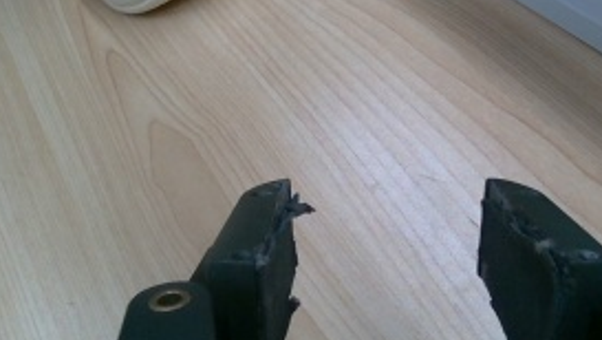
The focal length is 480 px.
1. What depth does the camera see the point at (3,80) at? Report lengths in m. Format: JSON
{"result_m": 0.27}
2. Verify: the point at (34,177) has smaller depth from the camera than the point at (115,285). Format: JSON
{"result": false}
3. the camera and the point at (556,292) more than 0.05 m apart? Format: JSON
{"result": true}
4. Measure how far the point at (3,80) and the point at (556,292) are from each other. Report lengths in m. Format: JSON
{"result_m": 0.29}
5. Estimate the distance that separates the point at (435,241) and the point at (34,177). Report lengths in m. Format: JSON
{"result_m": 0.18}
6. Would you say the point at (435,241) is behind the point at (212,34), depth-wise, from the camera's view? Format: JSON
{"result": false}
